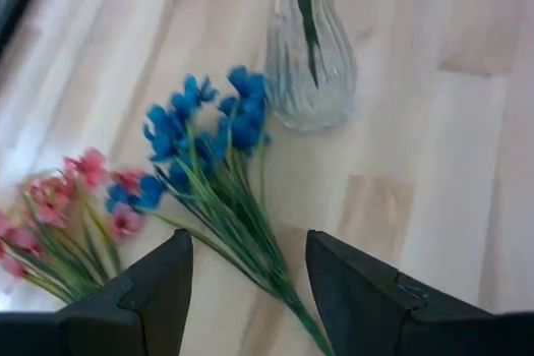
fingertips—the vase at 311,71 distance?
15.6 centimeters
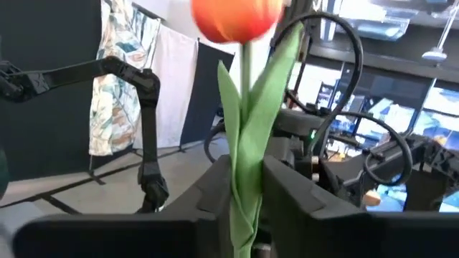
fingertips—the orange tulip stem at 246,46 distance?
5.4 centimeters
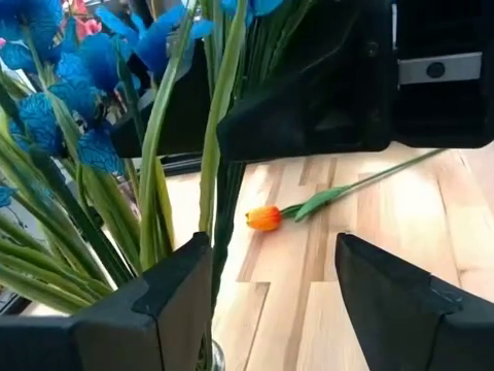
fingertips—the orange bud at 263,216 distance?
31.3 centimeters
